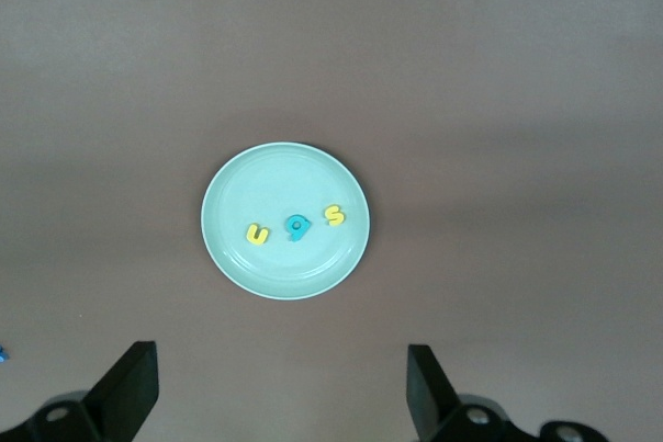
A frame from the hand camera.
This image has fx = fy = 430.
How much lateral travel brings the tool tip in line with the blue plate at 285,216 in cm? Number only. Count right as positive. -2.1
Along the gripper's pointing direction, would the blue plate at 285,216 lie beyond a 30 centimetres advance? True or false? true
